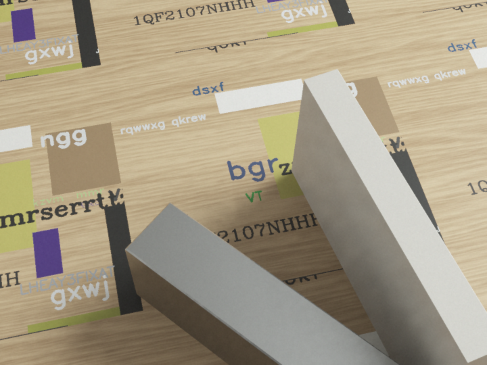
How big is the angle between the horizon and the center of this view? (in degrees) Approx. 59°.
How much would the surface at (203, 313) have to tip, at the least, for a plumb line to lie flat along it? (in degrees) Approx. 0°.
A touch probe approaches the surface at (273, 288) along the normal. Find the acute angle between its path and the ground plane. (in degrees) Approx. 90°.
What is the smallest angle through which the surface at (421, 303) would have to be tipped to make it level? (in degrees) Approx. 90°.
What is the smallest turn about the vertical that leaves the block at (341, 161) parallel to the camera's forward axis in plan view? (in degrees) Approx. 24°.
